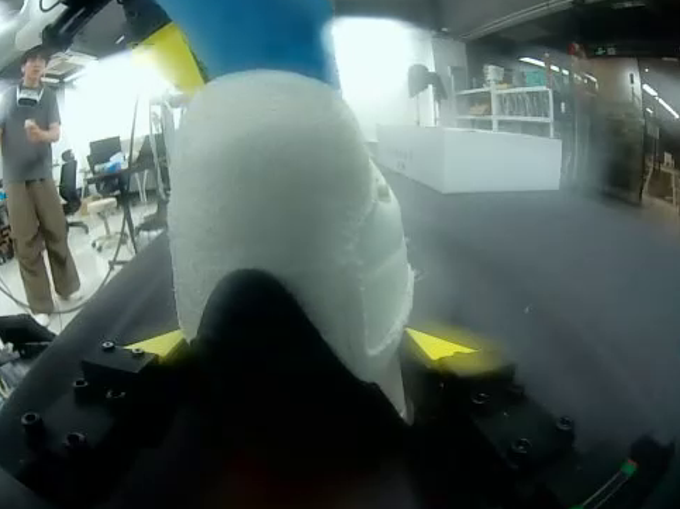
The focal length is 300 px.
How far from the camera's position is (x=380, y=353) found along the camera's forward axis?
3.15 inches

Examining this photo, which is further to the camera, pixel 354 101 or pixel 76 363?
pixel 354 101

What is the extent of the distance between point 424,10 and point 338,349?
5.717m

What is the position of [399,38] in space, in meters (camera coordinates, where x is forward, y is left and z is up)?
(3.899, -1.101, 3.499)

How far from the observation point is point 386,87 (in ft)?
13.849

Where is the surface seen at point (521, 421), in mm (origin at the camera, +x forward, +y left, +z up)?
(53, -44, -40)

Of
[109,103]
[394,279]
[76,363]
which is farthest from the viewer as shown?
[109,103]

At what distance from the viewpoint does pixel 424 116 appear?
14.755 ft

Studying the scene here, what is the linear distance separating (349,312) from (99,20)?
537.4 cm

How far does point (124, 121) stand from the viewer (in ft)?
10.860

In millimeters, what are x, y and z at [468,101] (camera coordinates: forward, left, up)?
(4440, -2368, 2618)

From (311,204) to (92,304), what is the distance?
22.0 cm

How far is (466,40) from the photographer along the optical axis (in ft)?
12.933

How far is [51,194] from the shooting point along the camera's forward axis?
115.7 centimetres

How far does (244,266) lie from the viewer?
0.204 ft

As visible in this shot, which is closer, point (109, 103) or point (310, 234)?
point (310, 234)

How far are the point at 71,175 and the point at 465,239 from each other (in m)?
4.238

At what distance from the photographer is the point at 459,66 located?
4203 mm

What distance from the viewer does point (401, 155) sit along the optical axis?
58.3 centimetres

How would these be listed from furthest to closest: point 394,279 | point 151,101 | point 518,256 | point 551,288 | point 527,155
point 151,101 > point 527,155 > point 518,256 > point 551,288 > point 394,279

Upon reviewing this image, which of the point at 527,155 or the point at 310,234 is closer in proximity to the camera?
the point at 310,234

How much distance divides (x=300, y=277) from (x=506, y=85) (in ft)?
14.568

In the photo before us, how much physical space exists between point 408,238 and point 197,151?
0.238m
